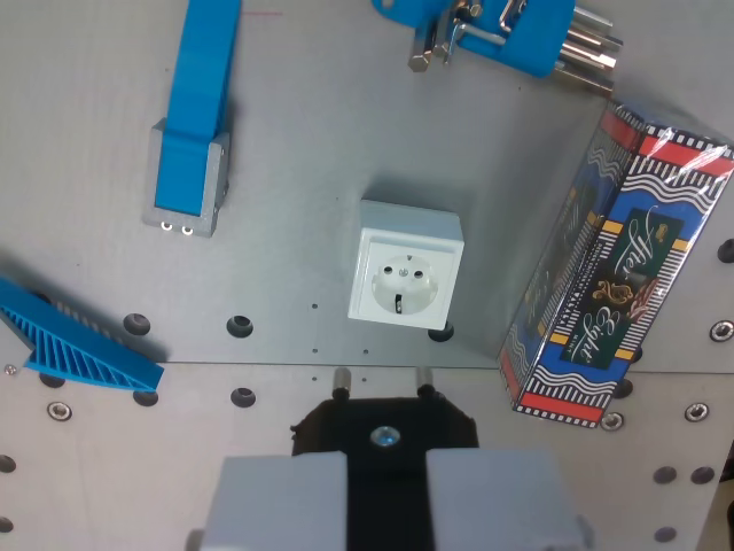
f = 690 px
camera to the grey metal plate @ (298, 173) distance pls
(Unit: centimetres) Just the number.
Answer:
43.0
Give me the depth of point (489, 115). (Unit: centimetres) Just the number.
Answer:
41.6
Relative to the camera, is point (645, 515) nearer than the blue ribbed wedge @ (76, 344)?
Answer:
No
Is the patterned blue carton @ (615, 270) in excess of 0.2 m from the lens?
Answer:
Yes
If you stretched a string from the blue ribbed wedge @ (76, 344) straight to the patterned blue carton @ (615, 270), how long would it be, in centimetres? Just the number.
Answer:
33.9
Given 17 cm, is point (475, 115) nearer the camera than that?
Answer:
No
